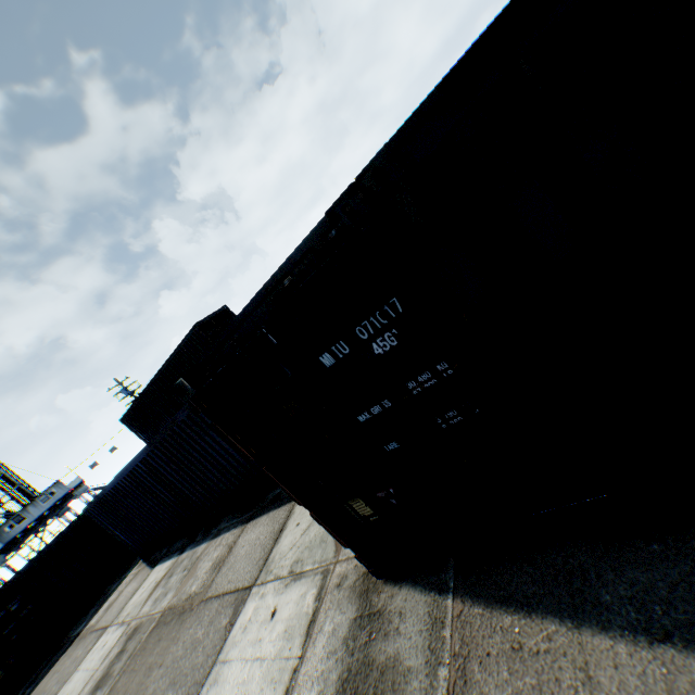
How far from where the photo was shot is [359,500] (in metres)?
3.39

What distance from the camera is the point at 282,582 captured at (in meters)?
5.18

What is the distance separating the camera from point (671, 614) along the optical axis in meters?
1.99

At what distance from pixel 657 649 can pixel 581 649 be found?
0.40 meters

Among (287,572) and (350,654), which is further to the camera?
(287,572)

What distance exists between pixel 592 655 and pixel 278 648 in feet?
11.6

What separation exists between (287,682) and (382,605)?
1.35m

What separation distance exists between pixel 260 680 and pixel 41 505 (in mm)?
49297

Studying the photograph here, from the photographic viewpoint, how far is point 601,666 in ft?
6.68

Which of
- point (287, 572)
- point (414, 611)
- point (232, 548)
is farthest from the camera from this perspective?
point (232, 548)

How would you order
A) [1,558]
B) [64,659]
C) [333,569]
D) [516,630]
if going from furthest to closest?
[1,558], [64,659], [333,569], [516,630]

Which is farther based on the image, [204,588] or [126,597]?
[126,597]

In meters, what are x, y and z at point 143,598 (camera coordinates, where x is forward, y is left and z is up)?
(9.62, 5.64, -6.96)

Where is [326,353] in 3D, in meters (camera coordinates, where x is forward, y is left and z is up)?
(2.67, 0.16, -0.05)

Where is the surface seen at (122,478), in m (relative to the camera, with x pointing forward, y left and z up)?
(11.07, 7.18, -4.17)

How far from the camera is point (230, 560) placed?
23.7ft

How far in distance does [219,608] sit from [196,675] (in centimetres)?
105

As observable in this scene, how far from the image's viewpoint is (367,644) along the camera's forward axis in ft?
10.8

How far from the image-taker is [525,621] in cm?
249

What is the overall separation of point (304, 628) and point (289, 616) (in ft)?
1.53

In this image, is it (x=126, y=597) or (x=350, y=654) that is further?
(x=126, y=597)

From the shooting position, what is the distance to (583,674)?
6.77 feet

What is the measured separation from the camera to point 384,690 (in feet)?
9.35
